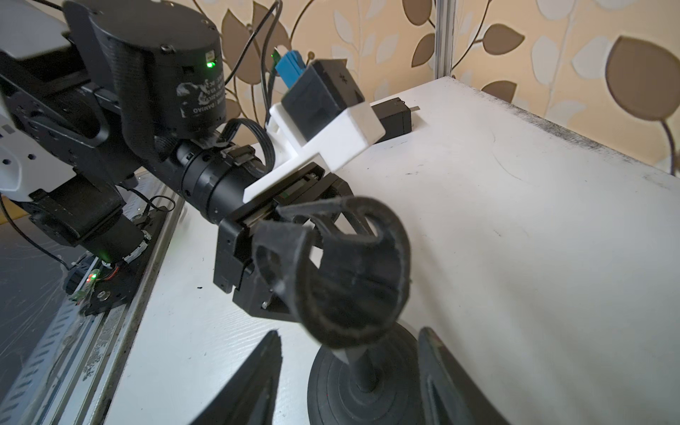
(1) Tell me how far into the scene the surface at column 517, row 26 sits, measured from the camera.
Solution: The surface at column 517, row 26 lies at roughly 43.9 cm from the camera.
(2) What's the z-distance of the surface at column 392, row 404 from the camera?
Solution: The distance between the camera and the surface at column 392, row 404 comes out to 20.0 cm.
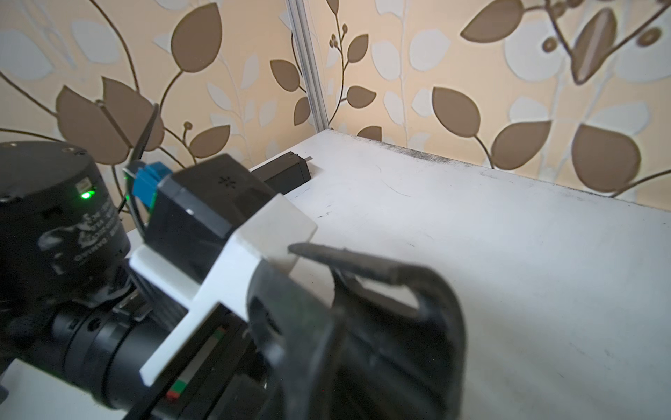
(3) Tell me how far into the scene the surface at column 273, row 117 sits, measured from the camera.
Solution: The surface at column 273, row 117 lies at roughly 67.3 cm from the camera.
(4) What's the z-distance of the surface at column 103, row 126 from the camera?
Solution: The distance between the camera and the surface at column 103, row 126 comes out to 46.7 cm.
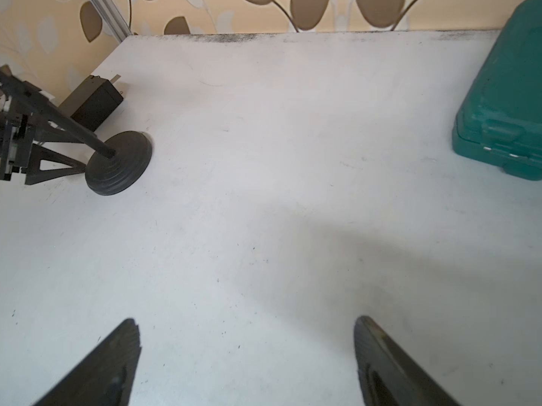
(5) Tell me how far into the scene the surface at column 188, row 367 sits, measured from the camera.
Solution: The surface at column 188, row 367 lies at roughly 23.0 cm from the camera.
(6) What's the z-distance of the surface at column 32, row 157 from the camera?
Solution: The distance between the camera and the surface at column 32, row 157 comes out to 31.5 cm.
